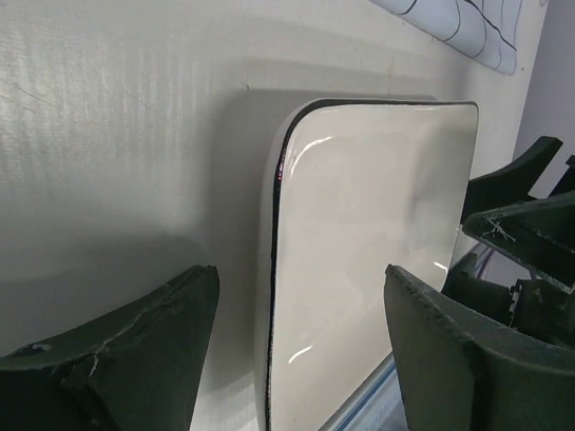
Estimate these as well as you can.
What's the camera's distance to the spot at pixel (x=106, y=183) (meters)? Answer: 0.11 m
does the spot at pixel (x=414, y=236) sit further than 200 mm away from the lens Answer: yes
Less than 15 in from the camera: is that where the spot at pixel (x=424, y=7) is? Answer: yes
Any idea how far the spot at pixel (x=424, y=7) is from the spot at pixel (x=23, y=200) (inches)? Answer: 9 in
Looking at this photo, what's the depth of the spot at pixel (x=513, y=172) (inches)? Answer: 14 in
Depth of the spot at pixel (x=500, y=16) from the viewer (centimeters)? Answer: 40 cm
